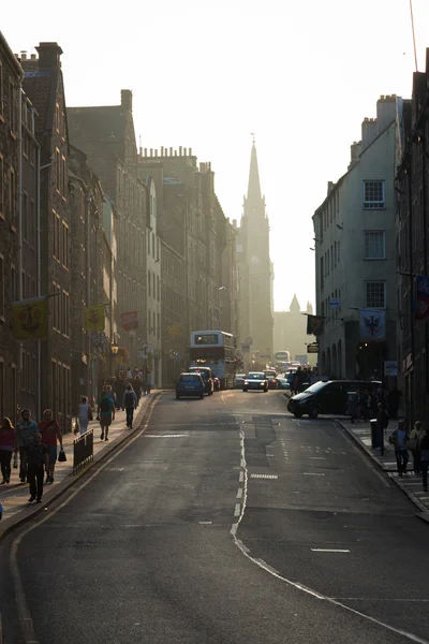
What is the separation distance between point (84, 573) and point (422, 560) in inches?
232

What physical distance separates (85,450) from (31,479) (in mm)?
10008

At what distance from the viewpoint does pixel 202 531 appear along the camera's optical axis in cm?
2556

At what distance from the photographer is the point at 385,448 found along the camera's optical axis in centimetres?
4897

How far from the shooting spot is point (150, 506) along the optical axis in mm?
30609

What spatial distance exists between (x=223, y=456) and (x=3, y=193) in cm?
1109

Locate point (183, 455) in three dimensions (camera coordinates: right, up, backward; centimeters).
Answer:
(-99, -435, -4356)

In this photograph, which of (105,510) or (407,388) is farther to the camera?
(407,388)

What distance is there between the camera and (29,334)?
40.8 m

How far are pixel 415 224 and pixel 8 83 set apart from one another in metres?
21.7

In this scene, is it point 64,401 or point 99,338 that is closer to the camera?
point 64,401

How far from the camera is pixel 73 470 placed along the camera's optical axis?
37.8m

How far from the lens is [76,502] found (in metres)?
31.2

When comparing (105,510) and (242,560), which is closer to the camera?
(242,560)

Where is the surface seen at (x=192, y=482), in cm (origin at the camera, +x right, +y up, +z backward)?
(-59, -431, -3597)

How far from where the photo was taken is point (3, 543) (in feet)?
75.9

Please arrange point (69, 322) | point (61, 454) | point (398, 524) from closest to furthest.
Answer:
point (398, 524) → point (61, 454) → point (69, 322)

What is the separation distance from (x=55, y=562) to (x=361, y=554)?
5389 mm

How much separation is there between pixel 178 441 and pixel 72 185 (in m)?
19.5

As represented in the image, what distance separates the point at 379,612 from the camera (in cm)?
1514

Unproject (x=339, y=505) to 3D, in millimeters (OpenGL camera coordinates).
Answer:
(3011, -4407, -32250)

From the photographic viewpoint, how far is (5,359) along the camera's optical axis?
43.3 metres

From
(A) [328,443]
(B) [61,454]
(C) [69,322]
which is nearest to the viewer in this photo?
(B) [61,454]
